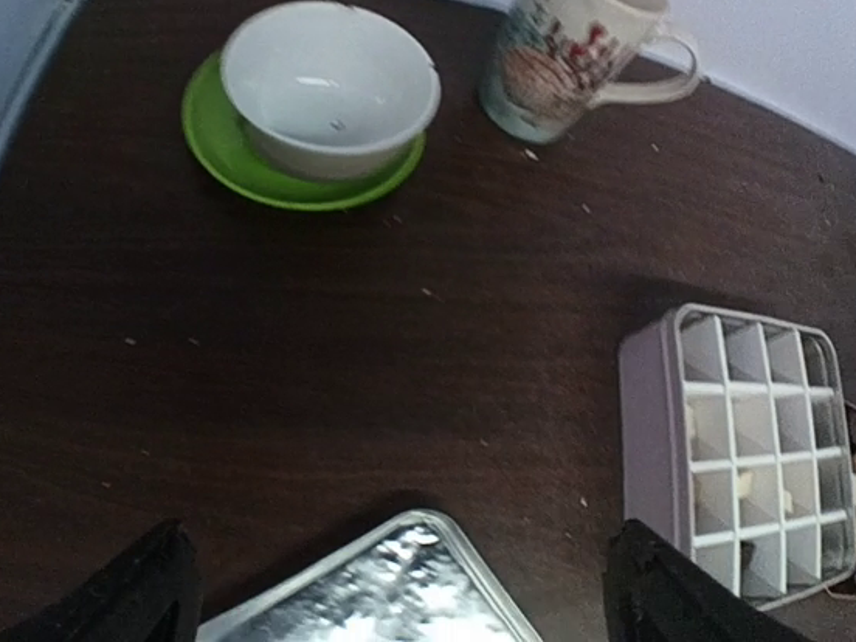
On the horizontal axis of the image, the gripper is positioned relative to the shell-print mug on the left.
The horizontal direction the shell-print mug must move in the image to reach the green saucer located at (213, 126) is left.
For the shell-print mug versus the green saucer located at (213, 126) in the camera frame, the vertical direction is up.
